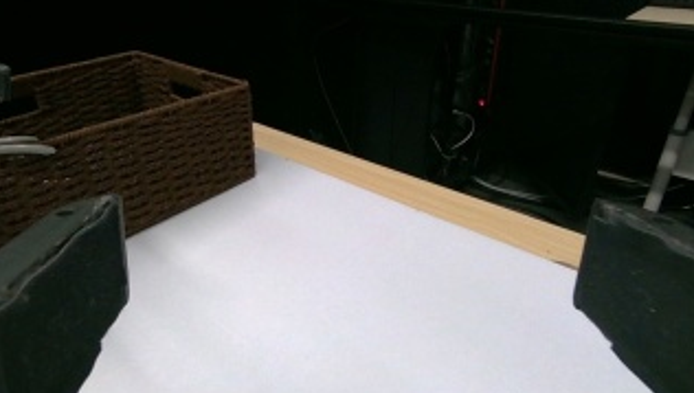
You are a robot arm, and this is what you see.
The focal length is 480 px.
depth reading for the basket at (110, 143)	0.427 metres
